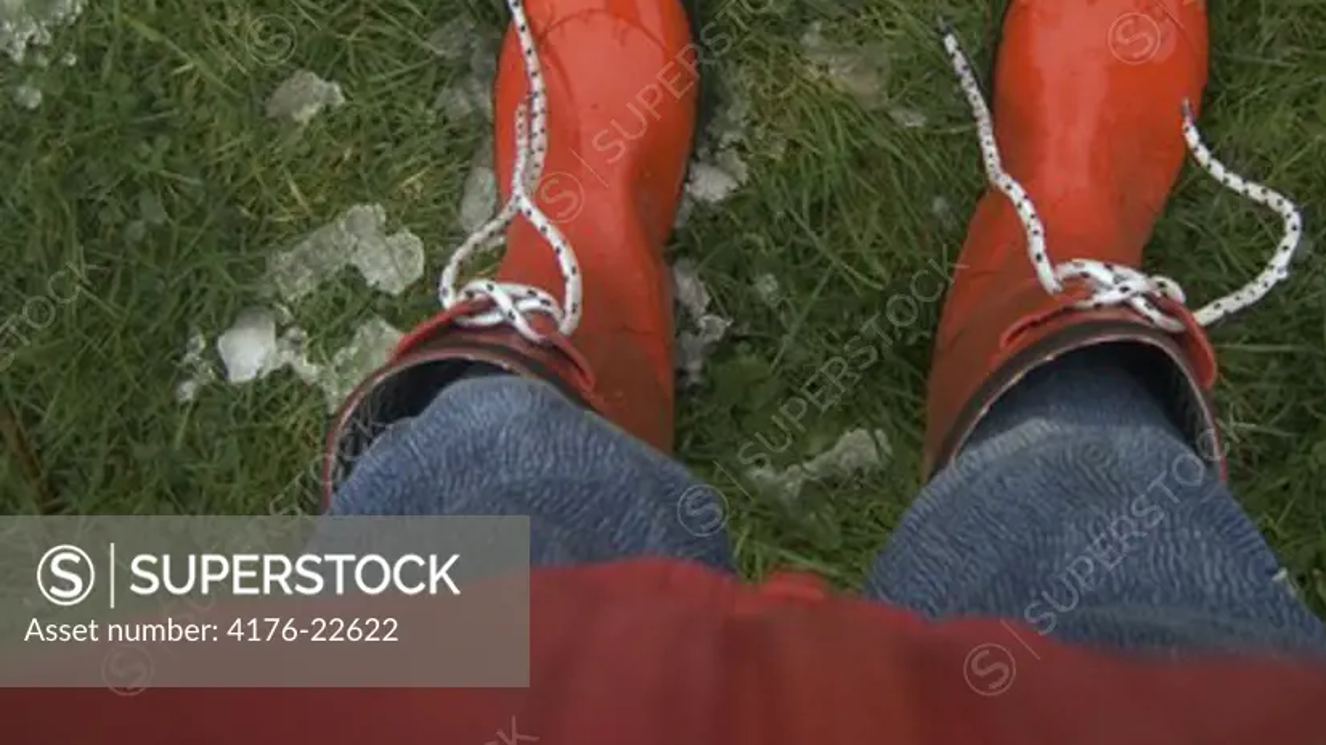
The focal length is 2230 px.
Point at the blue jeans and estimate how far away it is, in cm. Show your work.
Pixel: (965, 538)
Opposite edges: (365, 456), (1278, 564)
Span in the image = √((1278 − 365)² + (564 − 456)²) = 919 px
Actual span ≈ 35.0 cm
Depth = focal length × actual span ÷ span in the image = 2230 × 35.0 ÷ 919 = 84.9 cm
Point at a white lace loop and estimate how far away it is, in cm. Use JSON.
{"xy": [519, 204], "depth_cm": 101.1}
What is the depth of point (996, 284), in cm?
101.1
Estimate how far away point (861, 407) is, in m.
1.055
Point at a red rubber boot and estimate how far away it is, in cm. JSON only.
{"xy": [1087, 170], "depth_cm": 104.9}
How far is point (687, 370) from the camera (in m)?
1.064
